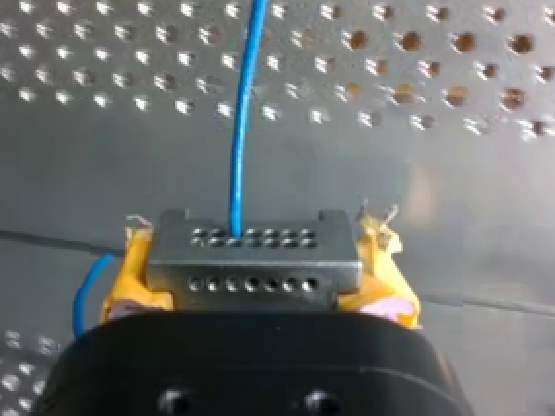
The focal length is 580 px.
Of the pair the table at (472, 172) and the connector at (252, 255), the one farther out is the table.
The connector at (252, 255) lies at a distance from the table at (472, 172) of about 6.0 inches.
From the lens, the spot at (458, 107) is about 9.5 inches away.
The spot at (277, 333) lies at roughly 3.4 inches from the camera.
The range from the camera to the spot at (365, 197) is 10.0 inches.
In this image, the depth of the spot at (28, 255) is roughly 12.0 inches.
